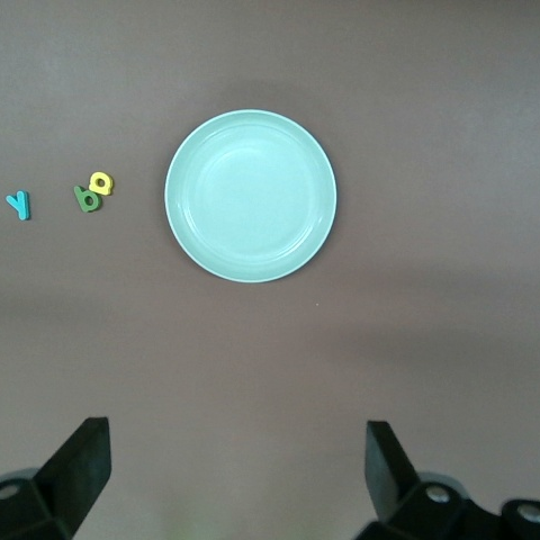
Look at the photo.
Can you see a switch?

no

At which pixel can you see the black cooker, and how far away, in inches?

I don't see the black cooker anywhere in the frame.

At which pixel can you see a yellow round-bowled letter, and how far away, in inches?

(x=101, y=183), 20.7 in

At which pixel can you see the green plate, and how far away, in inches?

(x=251, y=195), 20.4 in

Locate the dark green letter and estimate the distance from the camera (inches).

(x=86, y=201), 20.7 in

